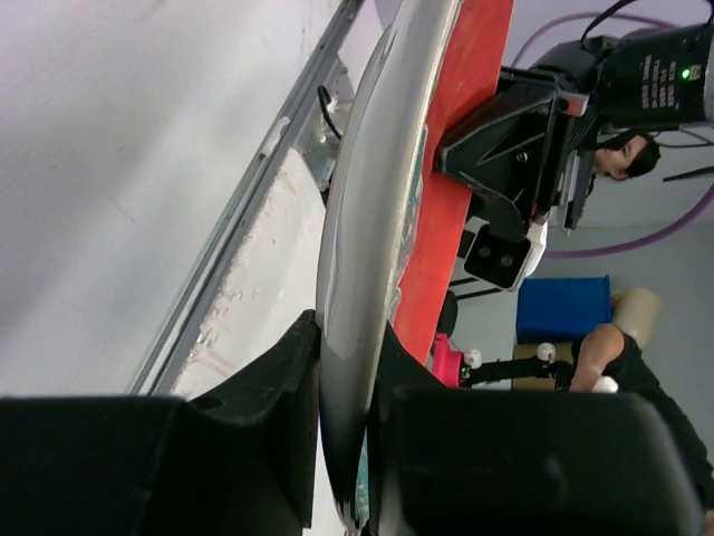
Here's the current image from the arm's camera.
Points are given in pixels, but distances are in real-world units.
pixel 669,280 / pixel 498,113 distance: 265.5 cm
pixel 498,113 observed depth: 21.4 cm
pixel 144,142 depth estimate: 35.1 cm
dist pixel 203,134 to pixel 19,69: 15.9 cm
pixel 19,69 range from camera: 26.7 cm
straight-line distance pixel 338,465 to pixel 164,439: 7.3 cm
